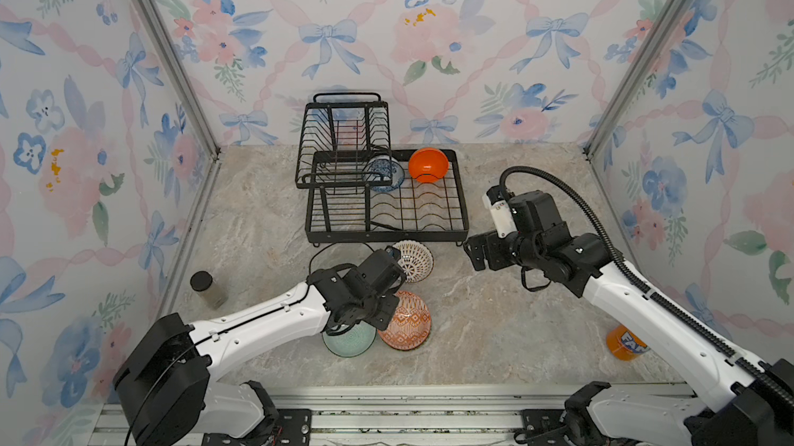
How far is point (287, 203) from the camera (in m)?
1.10
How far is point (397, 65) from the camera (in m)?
1.05
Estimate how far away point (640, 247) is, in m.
1.06
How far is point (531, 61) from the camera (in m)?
1.04
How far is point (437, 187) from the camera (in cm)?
111.5
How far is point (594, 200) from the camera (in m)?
1.12
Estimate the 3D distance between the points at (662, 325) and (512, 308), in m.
0.46
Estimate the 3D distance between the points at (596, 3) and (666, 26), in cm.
17.0
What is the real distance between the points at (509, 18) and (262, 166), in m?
0.78
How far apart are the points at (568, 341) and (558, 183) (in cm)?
49.2
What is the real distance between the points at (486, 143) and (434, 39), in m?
0.40
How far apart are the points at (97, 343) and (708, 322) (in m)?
1.22
